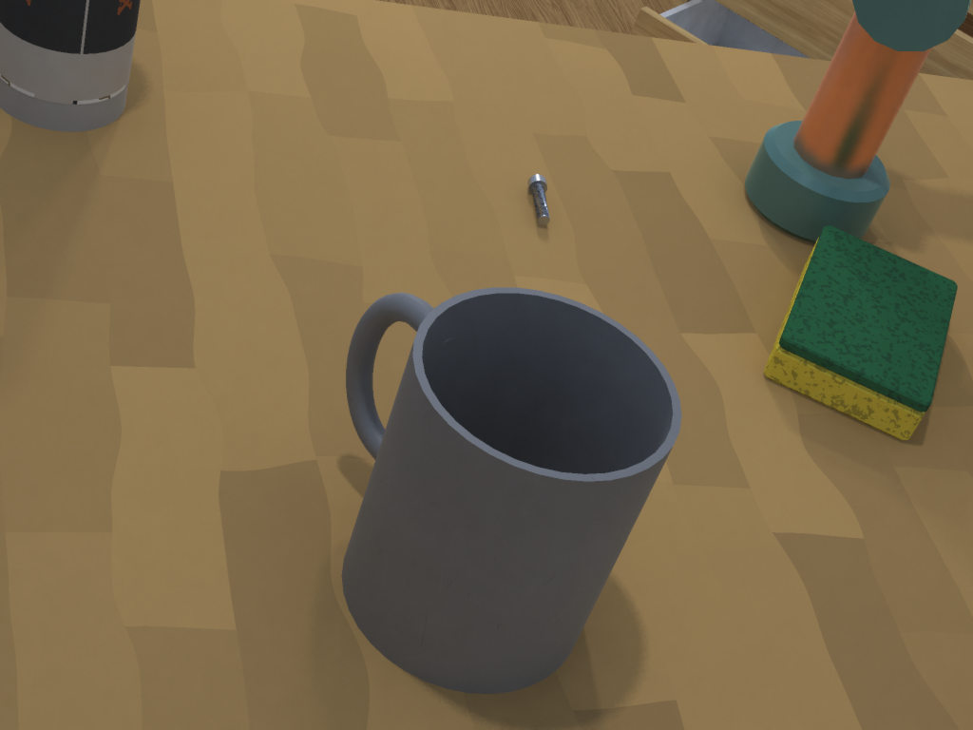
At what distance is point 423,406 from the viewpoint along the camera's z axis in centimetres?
46.6

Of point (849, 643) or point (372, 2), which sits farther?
point (372, 2)

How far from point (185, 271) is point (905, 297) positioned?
340mm

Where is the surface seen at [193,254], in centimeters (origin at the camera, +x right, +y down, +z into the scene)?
(-12.5, -4.7, 65.3)

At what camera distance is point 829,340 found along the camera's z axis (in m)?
0.690

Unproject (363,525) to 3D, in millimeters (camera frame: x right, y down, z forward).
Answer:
(-42, 54, 518)

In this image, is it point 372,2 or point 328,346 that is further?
point 372,2

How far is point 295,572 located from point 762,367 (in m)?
0.265

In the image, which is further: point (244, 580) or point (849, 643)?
point (849, 643)

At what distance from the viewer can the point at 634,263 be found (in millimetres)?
738

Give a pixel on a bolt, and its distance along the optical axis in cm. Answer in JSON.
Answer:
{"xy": [540, 198], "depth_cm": 74.5}

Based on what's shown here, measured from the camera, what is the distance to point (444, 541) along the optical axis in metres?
0.480

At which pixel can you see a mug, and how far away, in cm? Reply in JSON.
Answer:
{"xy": [481, 521], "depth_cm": 46.9}

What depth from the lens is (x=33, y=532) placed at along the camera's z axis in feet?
1.707

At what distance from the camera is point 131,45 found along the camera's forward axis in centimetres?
69.2

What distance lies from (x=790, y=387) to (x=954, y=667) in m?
0.154

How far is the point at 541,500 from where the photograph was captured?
459 millimetres

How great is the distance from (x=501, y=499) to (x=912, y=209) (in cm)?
47.3

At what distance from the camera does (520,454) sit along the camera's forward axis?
0.563 m
